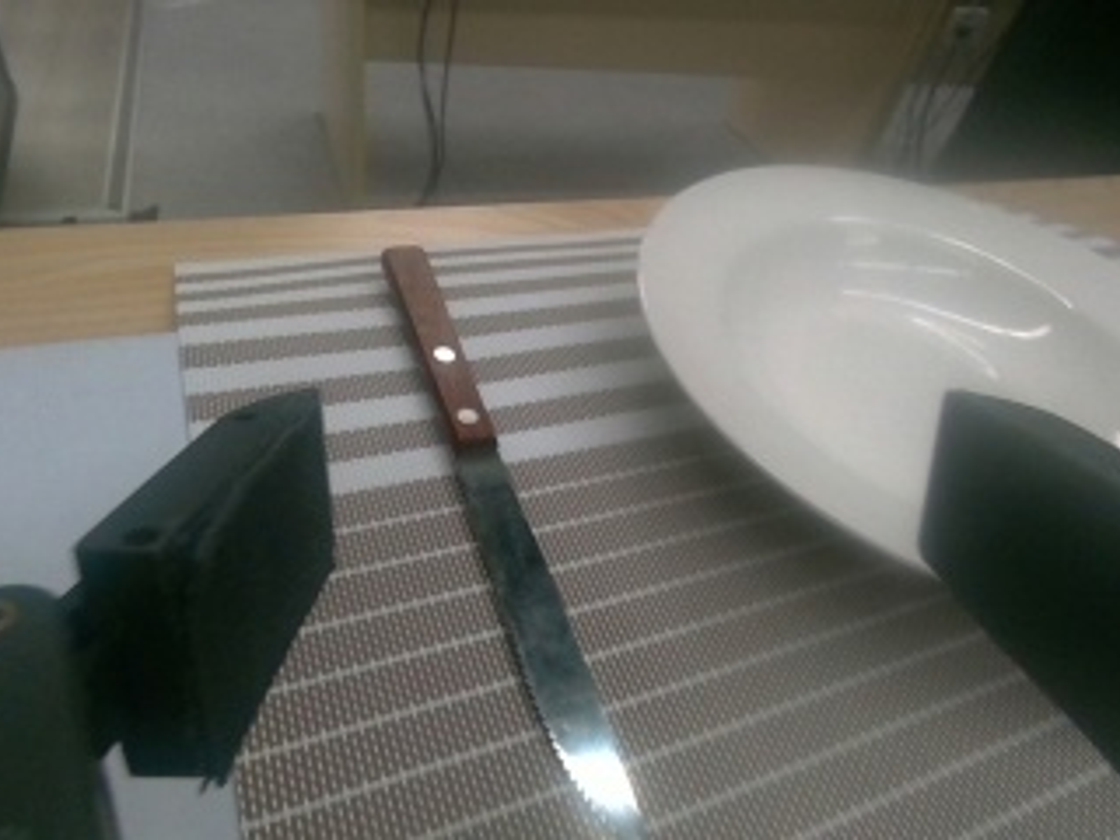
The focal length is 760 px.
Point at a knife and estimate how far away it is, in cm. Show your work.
Pixel: (498, 509)
Edges: (480, 554), (533, 533)
Span in pixels = sqrt((533 - 480)^2 + (554 - 533)^2) = 57 px
True span ≈ 1.5 cm
Distance = focal length * true span / span in pixels = 760 * 1.5 / 57 = 20.0 cm
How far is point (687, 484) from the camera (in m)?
0.226
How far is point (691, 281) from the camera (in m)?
0.249
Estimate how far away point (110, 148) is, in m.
1.634
